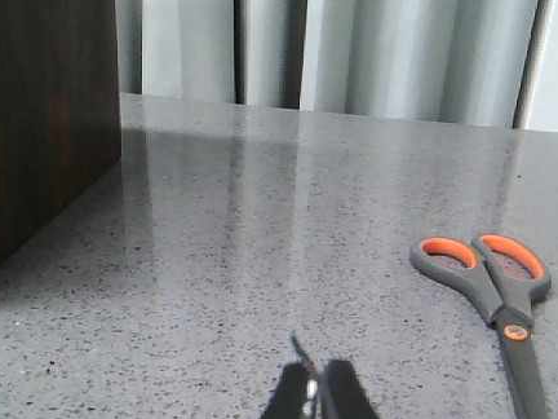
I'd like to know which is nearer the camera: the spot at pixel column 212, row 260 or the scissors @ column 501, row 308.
The scissors @ column 501, row 308
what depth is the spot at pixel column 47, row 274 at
0.341 m
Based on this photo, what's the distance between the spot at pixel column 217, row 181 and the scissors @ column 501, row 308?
0.252 m
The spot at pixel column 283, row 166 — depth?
0.547 m
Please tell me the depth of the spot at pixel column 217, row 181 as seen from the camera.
0.496 m
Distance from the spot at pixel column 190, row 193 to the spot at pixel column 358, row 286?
0.172 m
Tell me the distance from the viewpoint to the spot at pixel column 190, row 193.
0.470 m
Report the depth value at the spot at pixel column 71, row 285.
0.333 m
